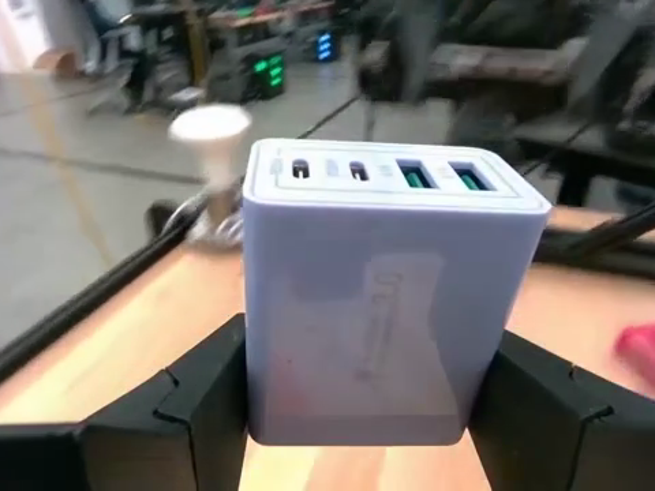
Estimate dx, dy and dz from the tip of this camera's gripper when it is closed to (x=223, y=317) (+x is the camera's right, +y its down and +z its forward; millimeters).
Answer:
(-119, 57, 364)

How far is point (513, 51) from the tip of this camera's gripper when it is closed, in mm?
225

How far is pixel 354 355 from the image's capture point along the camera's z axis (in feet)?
0.25

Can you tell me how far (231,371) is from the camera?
78mm

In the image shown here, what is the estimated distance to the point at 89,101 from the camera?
4.90 metres

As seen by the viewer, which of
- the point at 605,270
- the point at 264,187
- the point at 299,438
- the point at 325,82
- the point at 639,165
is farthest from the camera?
the point at 325,82

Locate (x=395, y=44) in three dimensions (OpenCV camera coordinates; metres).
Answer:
(0.040, -0.121, 0.267)

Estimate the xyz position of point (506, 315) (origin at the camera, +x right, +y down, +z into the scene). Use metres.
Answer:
(0.030, 0.012, 0.076)

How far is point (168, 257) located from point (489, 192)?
56.2 cm

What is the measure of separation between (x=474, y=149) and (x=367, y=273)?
0.108 ft

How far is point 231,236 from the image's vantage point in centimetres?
57.4

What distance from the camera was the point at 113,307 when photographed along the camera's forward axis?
0.49 meters

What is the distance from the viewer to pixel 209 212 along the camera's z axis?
1.925 ft

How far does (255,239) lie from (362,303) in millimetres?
20

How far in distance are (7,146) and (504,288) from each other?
4.66 m

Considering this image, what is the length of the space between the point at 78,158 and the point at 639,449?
3.98 meters

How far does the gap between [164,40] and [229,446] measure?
4.96 m

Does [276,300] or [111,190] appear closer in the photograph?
[276,300]

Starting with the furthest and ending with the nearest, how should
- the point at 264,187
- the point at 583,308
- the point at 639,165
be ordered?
the point at 639,165
the point at 583,308
the point at 264,187

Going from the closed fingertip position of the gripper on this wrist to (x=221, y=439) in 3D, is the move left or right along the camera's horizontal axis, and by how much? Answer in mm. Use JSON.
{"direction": "left", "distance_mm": 23}

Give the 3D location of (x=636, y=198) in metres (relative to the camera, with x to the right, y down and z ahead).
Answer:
(0.510, -0.078, 0.747)

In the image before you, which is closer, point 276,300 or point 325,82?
point 276,300

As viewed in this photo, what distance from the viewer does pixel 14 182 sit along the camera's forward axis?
3.03 m

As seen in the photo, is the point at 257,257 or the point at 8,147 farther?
the point at 8,147

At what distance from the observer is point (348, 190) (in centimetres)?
6.7

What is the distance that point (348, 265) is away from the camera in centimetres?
6.8

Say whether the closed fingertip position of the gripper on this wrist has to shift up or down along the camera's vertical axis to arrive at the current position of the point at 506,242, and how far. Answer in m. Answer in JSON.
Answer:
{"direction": "up", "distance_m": 0.021}
